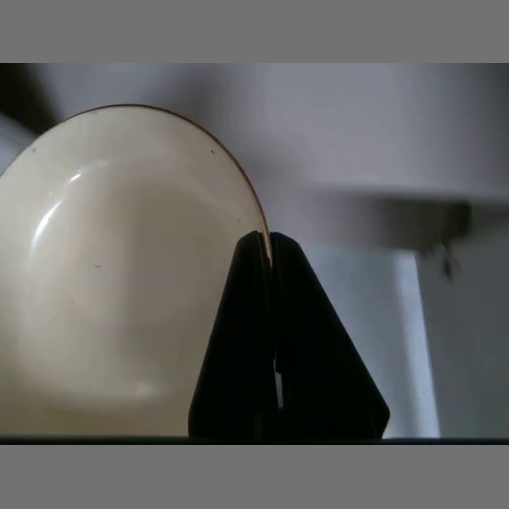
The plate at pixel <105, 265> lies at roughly 18 centimetres from the camera.
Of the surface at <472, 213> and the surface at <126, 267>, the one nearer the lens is the surface at <126, 267>.
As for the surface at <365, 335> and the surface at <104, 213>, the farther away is the surface at <365, 335>.
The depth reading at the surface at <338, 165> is 29 centimetres.
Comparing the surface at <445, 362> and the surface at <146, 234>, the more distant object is the surface at <445, 362>.
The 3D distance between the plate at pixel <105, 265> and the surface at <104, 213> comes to 3 centimetres.
